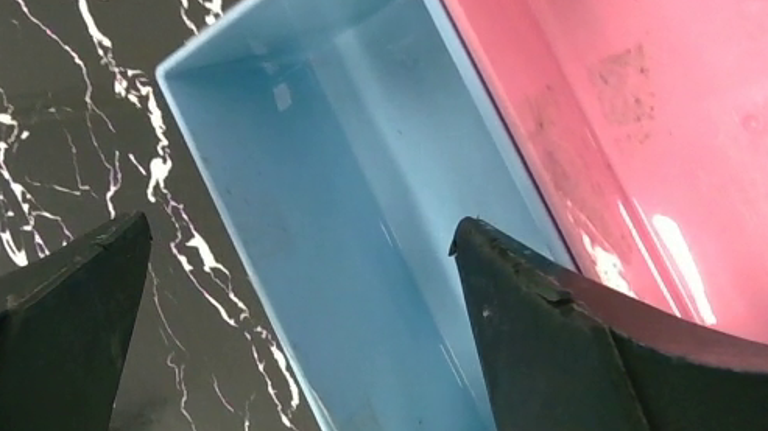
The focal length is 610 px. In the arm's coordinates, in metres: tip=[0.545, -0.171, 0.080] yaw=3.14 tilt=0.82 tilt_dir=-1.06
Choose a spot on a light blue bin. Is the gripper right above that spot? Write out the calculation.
Light blue bin: at (337, 117)
Going straight down, the gripper lands at: (390, 177)
Error right in the image ≈ -0.019 m
Error up in the image ≈ 0.019 m
Image right, in the arm's axes = (cos(yaw), sin(yaw)) = (cos(3.14), sin(3.14)) = (-1.000, 0.002)
Image up, in the arm's axes = (-sin(yaw), cos(yaw)) = (-0.002, -1.000)
Move = error right × image right + error up × image up = -0.019 × (-1.000, 0.002) + 0.019 × (-0.002, -1.000) = (0.019, -0.019) m
New position = tip + move = (0.545, -0.171) + (0.019, -0.019) = (0.564, -0.190) m
Length of the move = √(0.019² + (-0.019)²) = 0.027 m
Lined up (within 0.02 m)? 0.027 ≥ 0.02, so no
